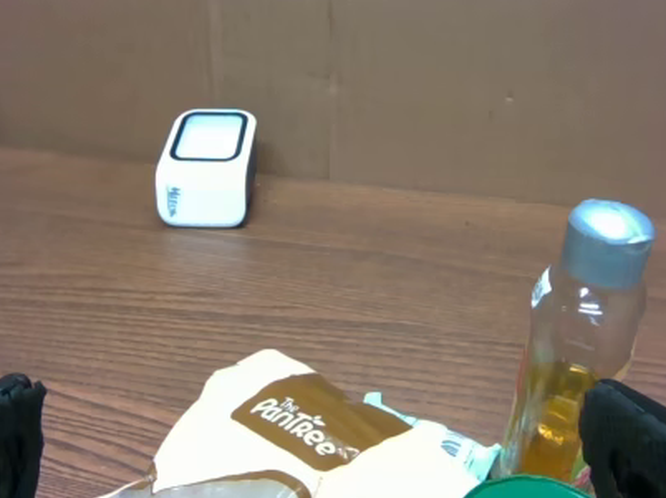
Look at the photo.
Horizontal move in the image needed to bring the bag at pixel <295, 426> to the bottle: right.
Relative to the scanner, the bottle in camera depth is closer.
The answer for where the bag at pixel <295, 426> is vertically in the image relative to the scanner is down.
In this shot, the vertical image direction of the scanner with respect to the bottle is up.
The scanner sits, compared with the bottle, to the left in the photo.
